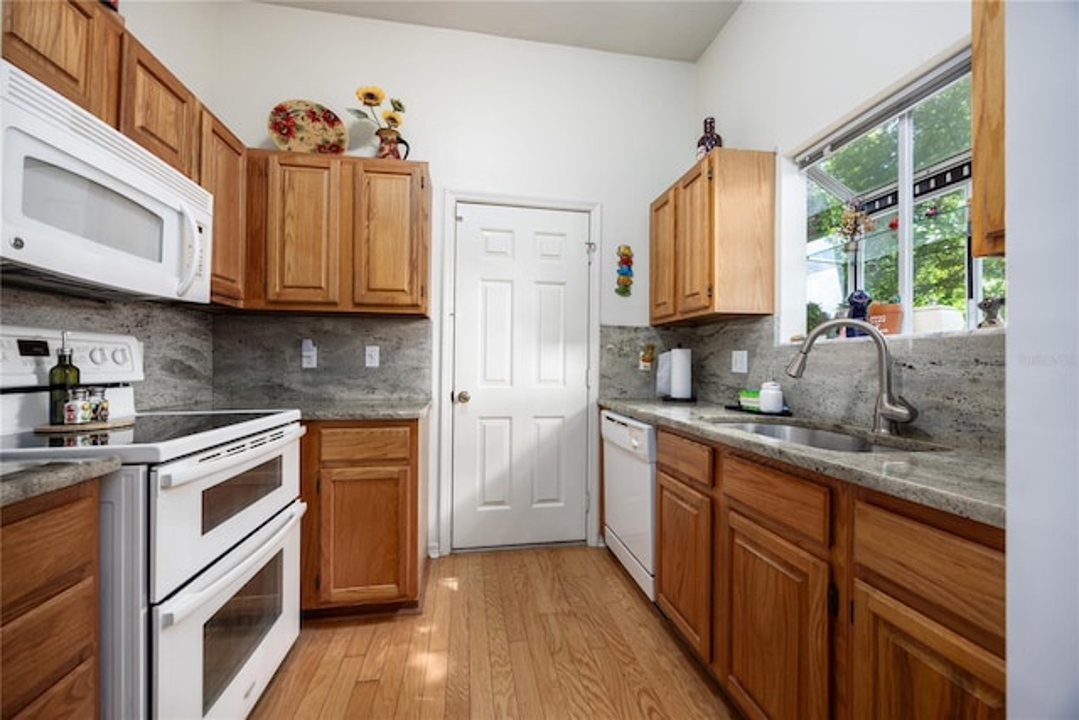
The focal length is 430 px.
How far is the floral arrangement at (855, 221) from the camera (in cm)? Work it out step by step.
Opposite edges: (853, 198), (853, 251)
Real size ≈ 22.0 cm
Size in pixels = 251 − 198 = 53 px
Distance = focal length × real size / size in pixels = 430 × 22.0 / 53 = 178.5 cm
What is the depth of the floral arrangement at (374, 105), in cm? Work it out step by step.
Opposite edges: (355, 95), (403, 122)
Real size ≈ 29.4 cm
Size in pixels = √((403 − 355)² + (122 − 95)²) = 55 px
Distance = focal length × real size / size in pixels = 430 × 29.4 / 55 = 229.9 cm
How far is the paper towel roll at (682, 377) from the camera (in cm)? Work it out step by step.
Opposite edges: (681, 347), (681, 400)
Real size ≈ 31.2 cm
Size in pixels = 400 − 347 = 53 px
Distance = focal length × real size / size in pixels = 430 × 31.2 / 53 = 253.1 cm
